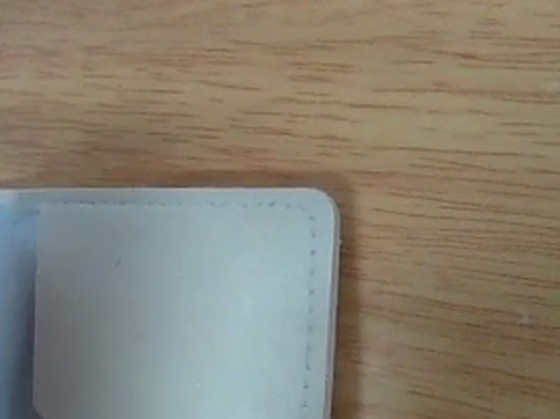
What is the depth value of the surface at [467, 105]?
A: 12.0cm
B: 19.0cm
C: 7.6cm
A
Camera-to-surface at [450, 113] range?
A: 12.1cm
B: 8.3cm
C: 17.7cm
A
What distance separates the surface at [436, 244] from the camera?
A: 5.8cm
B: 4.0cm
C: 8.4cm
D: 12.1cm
D
